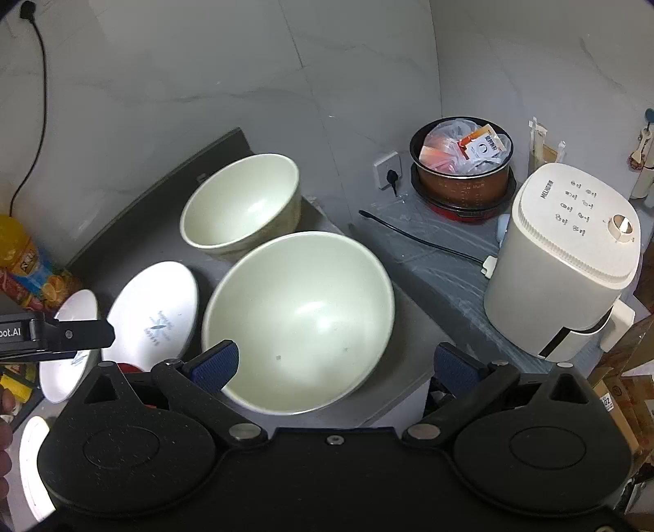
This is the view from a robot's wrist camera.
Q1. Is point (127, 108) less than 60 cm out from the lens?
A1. yes

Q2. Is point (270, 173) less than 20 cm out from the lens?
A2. no

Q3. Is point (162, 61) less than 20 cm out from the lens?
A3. no

